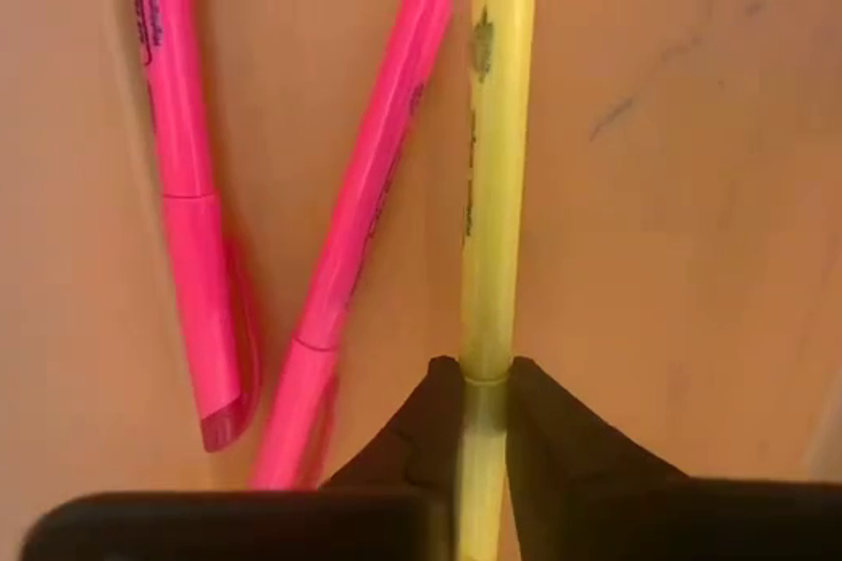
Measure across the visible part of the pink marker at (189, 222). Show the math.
True size ~ 1.1 cm
Edges: (165, 227), (219, 217)
Size in the image = sqrt((219 - 165)**2 + (227 - 217)**2) = 55 px
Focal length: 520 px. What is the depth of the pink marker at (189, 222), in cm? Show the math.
Distance = focal length * true size / size in the image = 520 * 1.1 / 55 = 10.4 cm
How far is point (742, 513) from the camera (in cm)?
3.6
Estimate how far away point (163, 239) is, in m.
0.121
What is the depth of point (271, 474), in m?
0.133
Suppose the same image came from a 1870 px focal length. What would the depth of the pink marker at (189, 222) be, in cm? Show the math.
Distance = focal length * true size / size in the image = 1870 * 1.1 / 55 = 37.4 cm
